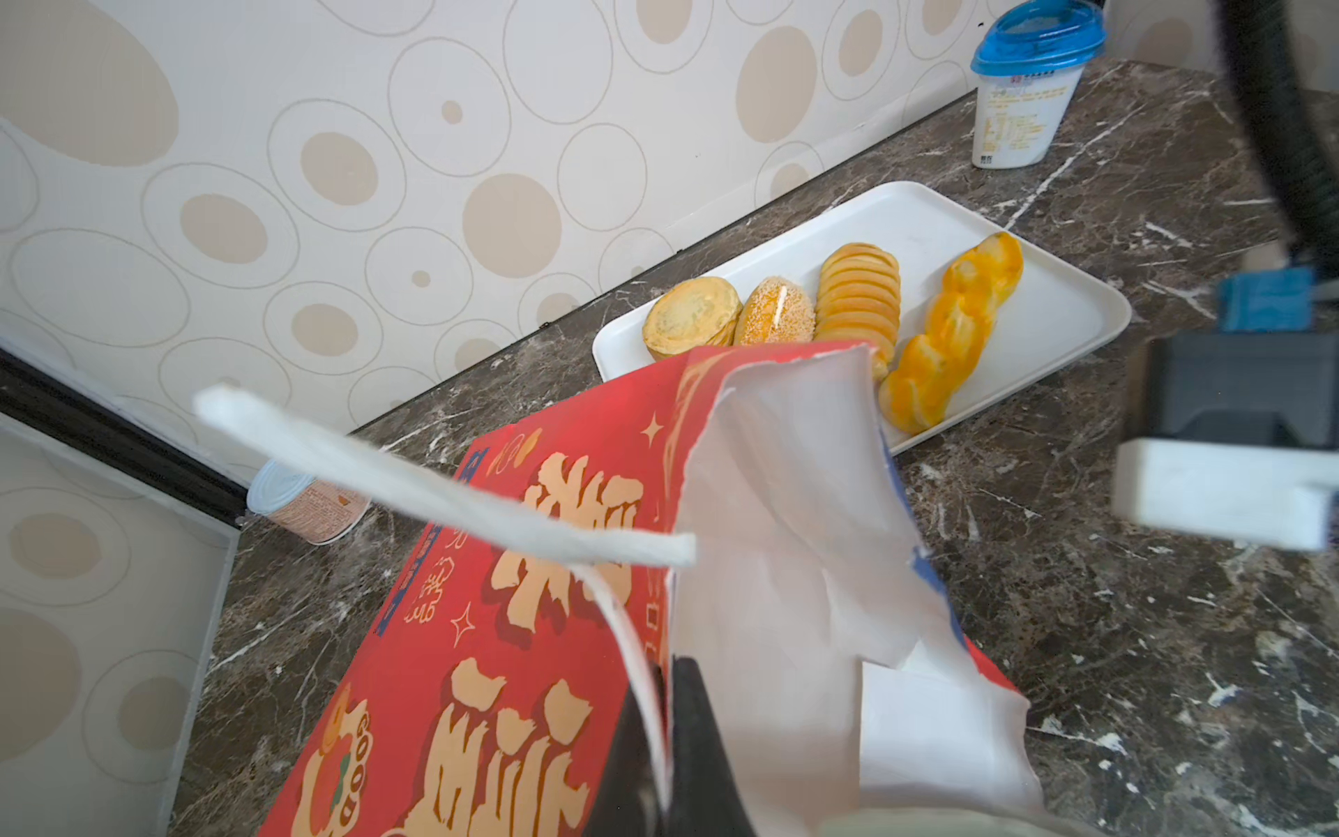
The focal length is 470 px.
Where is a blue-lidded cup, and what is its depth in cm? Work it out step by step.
Pixel: (1048, 36)
Endpoints: (976, 52), (1068, 103)
Span in pixels = sqrt((1068 - 976)^2 + (103 - 52)^2) = 105 px
True span: about 9.4 cm
Distance from the camera = focal length * true span / span in pixels = 470 * 9.4 / 105 = 42.1 cm
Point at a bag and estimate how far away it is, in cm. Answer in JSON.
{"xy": [481, 734], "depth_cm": 12.9}
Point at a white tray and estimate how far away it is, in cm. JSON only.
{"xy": [1067, 312], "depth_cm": 36.4}
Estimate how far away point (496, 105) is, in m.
0.44
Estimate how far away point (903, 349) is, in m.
0.36
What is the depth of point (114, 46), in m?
0.33
